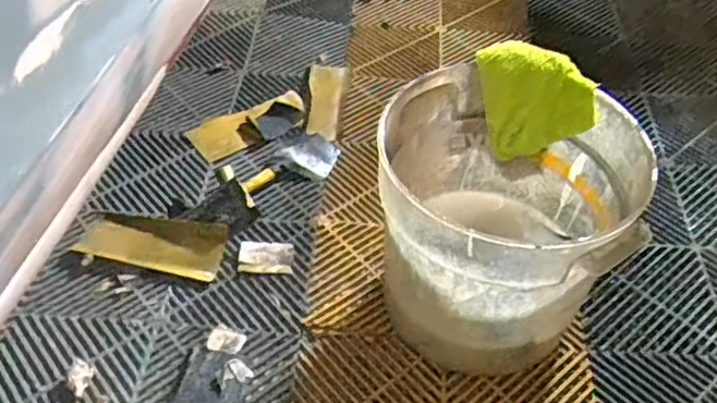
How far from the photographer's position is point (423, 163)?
2.996ft

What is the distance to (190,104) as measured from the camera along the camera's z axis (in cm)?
121.4

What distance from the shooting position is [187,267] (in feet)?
3.19

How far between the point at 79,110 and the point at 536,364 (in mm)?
630

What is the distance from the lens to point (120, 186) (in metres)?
1.07

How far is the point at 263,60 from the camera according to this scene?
127.5 cm

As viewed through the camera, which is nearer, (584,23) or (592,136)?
(592,136)

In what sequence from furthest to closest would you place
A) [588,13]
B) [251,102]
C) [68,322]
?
[588,13]
[251,102]
[68,322]

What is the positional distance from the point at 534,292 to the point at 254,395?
37.9 centimetres

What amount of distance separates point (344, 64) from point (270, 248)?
1.433ft

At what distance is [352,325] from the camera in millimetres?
934

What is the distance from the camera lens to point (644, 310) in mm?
937

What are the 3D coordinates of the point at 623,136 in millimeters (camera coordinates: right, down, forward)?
(299, -73, 768)

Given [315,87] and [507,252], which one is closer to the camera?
[507,252]

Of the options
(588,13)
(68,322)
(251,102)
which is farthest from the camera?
(588,13)

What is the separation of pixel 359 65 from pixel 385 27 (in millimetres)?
134

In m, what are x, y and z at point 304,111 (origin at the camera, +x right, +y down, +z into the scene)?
(-0.095, -0.158, 1.193)

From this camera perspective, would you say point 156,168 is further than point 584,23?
No

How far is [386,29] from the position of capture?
134.7cm

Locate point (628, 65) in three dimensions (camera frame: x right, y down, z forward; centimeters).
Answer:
(49.1, -24.7, 123.8)

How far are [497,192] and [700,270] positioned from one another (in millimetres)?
313

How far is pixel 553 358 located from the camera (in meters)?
0.90

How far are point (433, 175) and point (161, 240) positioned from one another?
403mm
